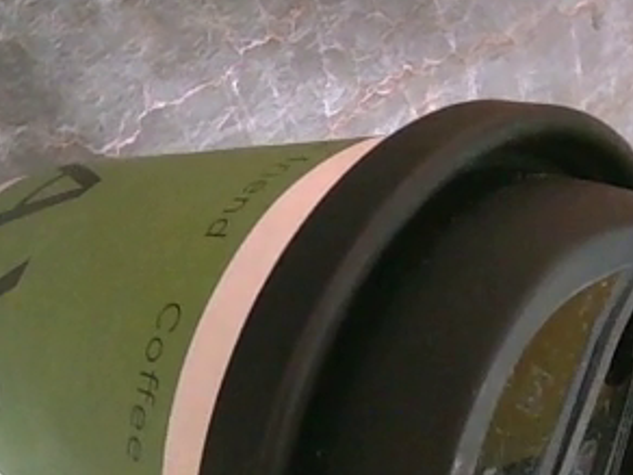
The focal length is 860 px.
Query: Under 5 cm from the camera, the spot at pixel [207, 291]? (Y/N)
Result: N
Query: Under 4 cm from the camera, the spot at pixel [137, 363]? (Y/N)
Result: N
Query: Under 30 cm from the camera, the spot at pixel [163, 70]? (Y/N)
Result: Y
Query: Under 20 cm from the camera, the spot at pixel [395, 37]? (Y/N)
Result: N
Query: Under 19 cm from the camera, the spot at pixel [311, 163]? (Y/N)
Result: Y
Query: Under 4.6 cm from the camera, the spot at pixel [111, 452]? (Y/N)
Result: N
